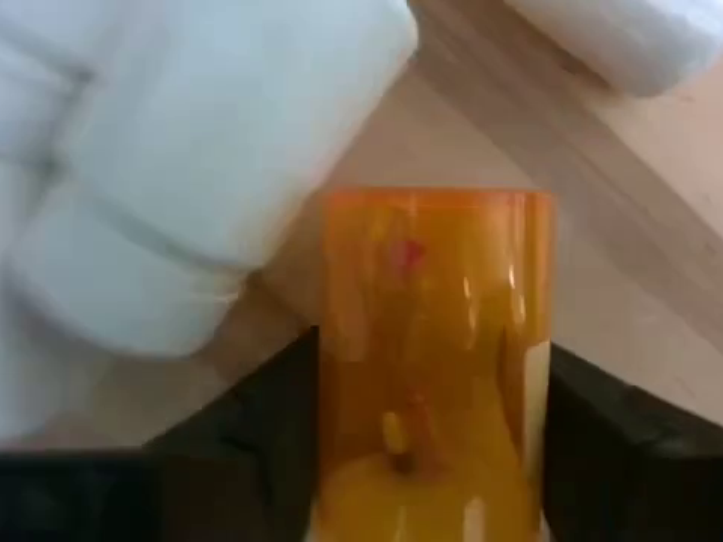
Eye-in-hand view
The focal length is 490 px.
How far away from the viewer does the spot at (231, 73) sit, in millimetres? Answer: 75 mm.
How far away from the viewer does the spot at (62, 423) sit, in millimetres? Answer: 121 mm.
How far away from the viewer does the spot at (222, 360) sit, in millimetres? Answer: 116 mm.
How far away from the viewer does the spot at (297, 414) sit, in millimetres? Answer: 74 mm.
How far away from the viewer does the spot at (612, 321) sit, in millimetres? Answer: 108 mm.
